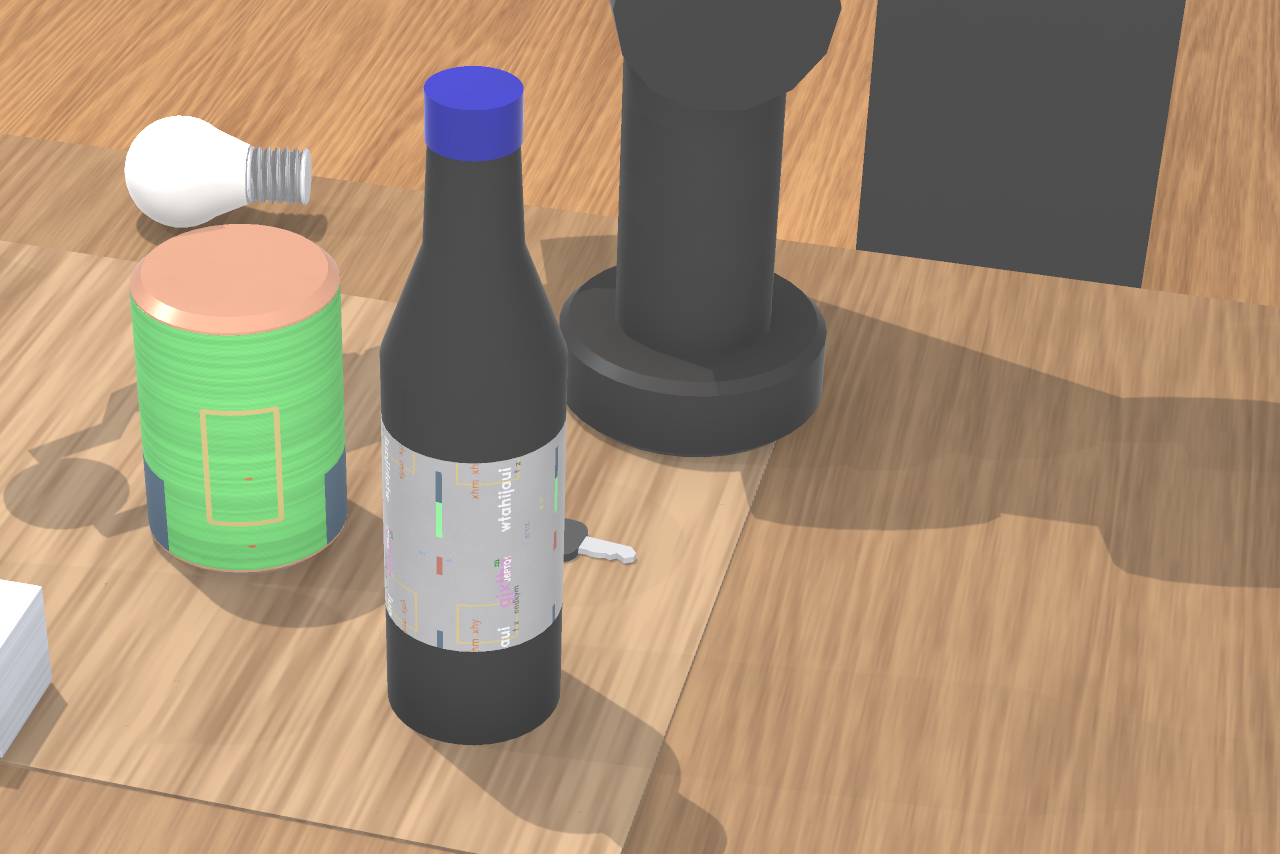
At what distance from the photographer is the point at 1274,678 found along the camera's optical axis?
3.158 feet

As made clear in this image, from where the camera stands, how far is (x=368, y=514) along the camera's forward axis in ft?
3.366

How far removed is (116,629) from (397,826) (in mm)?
147

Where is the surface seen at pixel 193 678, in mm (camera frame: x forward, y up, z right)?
(940, -87, -155)

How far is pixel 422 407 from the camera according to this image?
2.773ft

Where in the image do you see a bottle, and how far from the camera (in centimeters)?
[473,438], 84.7 centimeters

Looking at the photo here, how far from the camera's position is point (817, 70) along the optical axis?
314.8cm

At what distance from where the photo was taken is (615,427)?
3.492 feet

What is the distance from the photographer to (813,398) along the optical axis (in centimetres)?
108.3

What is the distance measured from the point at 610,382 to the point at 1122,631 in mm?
220

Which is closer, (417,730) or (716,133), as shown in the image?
(417,730)

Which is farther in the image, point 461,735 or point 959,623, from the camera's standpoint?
point 959,623

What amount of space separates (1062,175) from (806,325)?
1.183 meters

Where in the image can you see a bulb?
(208, 172)

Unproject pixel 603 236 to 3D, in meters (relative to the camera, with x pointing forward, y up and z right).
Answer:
(1.215, 0.085, -0.016)

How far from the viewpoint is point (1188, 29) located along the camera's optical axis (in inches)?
129.01

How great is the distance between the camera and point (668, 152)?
1.017 metres

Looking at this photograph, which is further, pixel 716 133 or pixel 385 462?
pixel 716 133

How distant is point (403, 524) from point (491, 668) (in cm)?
6.0
